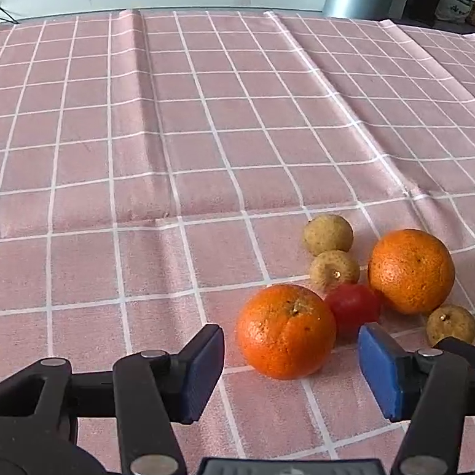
If a divider were set up midway between the orange located at (x=286, y=329) and the small brown round fruit located at (x=450, y=320), which compartment would the orange located at (x=286, y=329) end up in, from the camera's view: left or right?

left

Suppose the orange located at (x=286, y=329) was accidentally set down in the small brown round fruit located at (x=450, y=320)'s spot. To return it, should it go left or right in this view?

left

